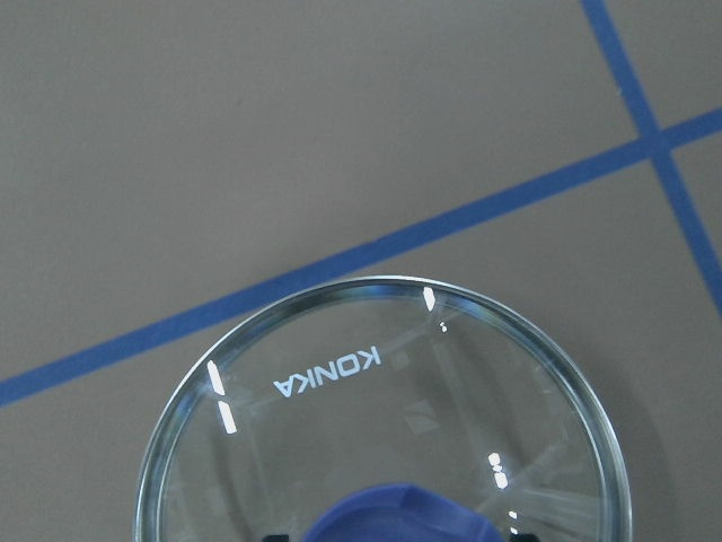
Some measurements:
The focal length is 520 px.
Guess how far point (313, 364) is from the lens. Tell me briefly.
Point (313, 364) is at a depth of 213 millimetres.
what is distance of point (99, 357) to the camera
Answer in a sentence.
From the look of it, point (99, 357) is 221 millimetres from the camera.
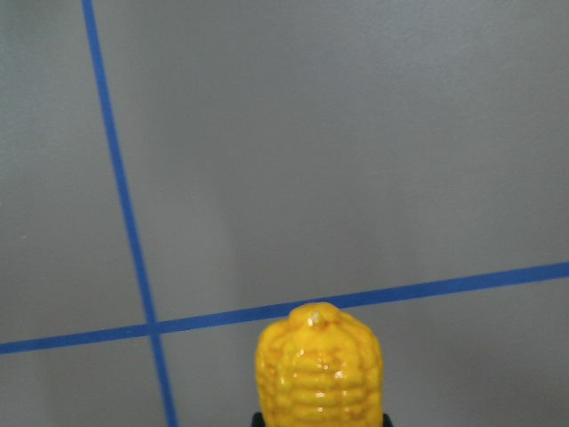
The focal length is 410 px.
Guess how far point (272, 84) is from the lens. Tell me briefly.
Point (272, 84) is at a depth of 314 millimetres.
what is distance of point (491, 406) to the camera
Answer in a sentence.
From the look of it, point (491, 406) is 282 millimetres from the camera.
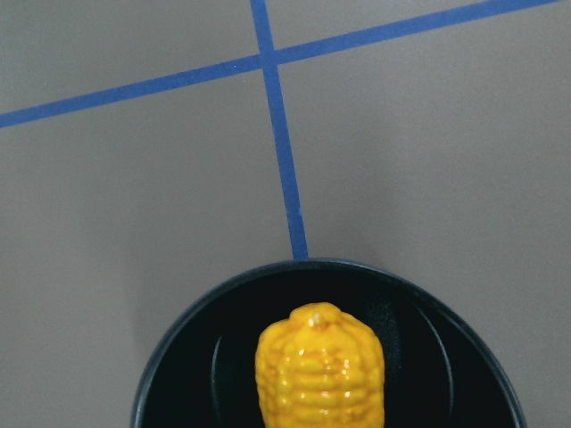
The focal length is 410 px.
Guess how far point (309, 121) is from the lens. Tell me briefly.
Point (309, 121) is at a depth of 270 millimetres.
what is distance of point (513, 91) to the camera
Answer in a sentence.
From the look of it, point (513, 91) is 252 millimetres from the camera.
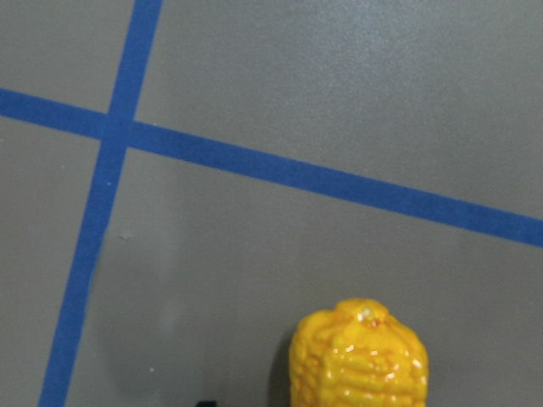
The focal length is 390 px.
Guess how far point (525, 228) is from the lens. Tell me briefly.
Point (525, 228) is at a depth of 146 millimetres.
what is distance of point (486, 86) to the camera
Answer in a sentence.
From the look of it, point (486, 86) is 145 millimetres from the camera.
